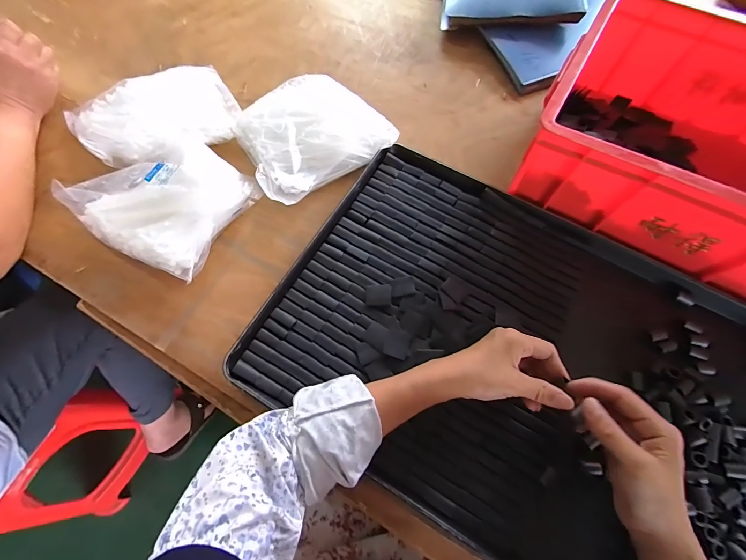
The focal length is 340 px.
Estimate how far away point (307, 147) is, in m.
0.487
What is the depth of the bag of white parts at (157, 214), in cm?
46.1
